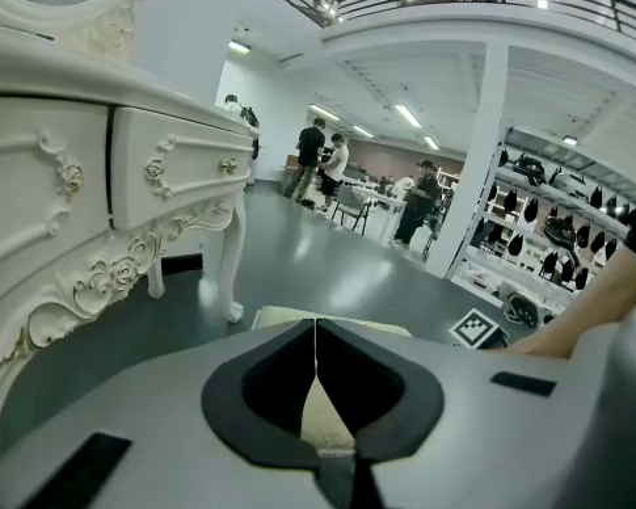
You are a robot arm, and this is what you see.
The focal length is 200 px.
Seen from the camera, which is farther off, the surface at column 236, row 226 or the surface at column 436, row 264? the surface at column 436, row 264
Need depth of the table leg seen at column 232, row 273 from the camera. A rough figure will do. 0.7 meters
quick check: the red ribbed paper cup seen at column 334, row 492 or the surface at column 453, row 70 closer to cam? red ribbed paper cup not visible
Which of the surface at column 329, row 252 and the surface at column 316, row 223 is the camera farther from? the surface at column 316, row 223
